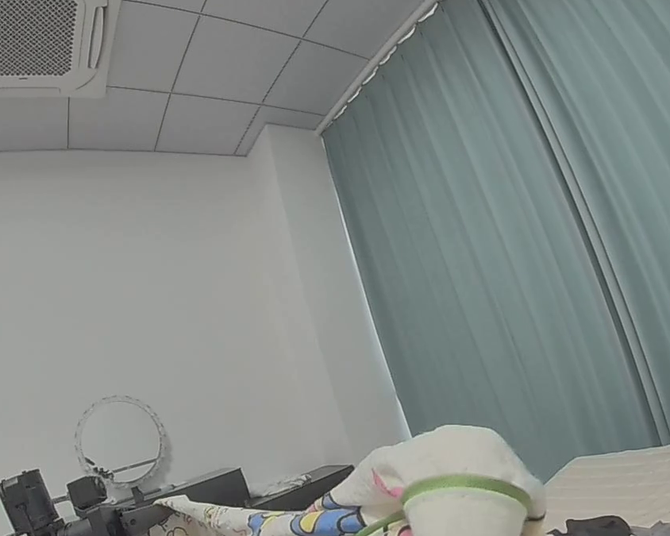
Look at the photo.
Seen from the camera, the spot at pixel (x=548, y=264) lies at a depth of 1.668 metres.
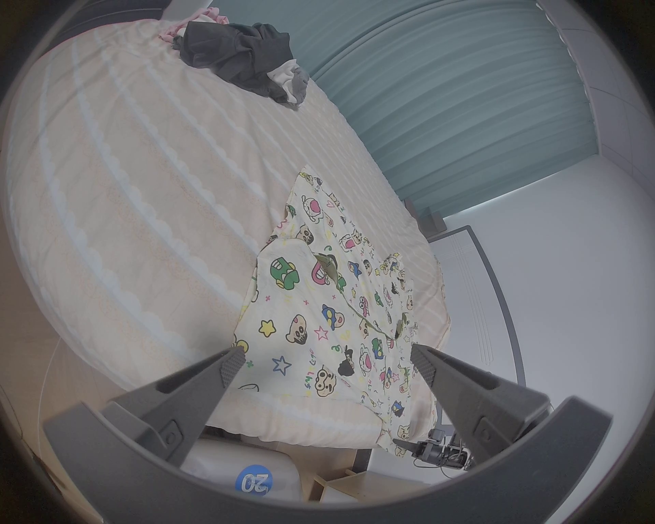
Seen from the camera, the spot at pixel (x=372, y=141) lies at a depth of 1.307 metres.
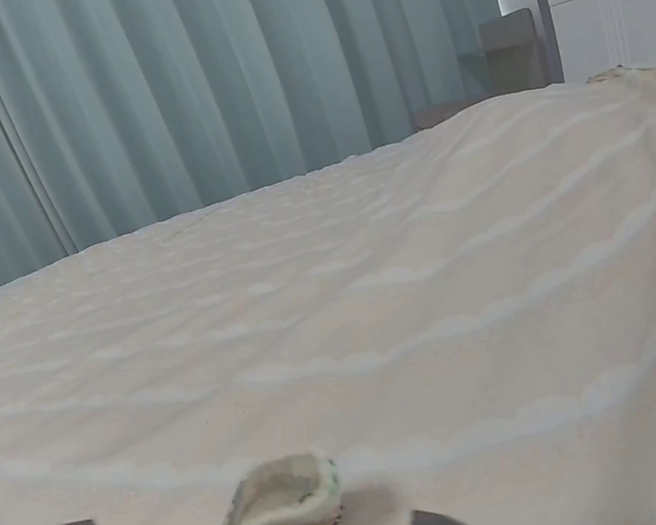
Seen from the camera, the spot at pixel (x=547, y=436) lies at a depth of 0.136 metres.
